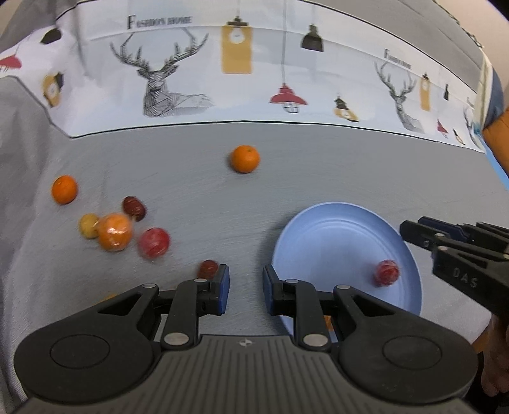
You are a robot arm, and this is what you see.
Would you say the orange at pixel (x=244, y=158) is narrower than 2 in? (yes/no)

yes

With respect to the orange at pixel (x=244, y=158), is the light blue plate at pixel (x=331, y=245) on the right or the left as seen in the photo?

right

Hey, how would you shift the red fruit at pixel (x=387, y=270) so it ends up where the light blue plate at pixel (x=331, y=245) is? Use the camera's left/right, up/down and forward/back.

left by 2.4 in, up by 1.1 in, forward by 1.4 in

Tell me whether the orange at pixel (x=244, y=158) needs to go down or up in the image to reach the red fruit at pixel (x=387, y=270).

down

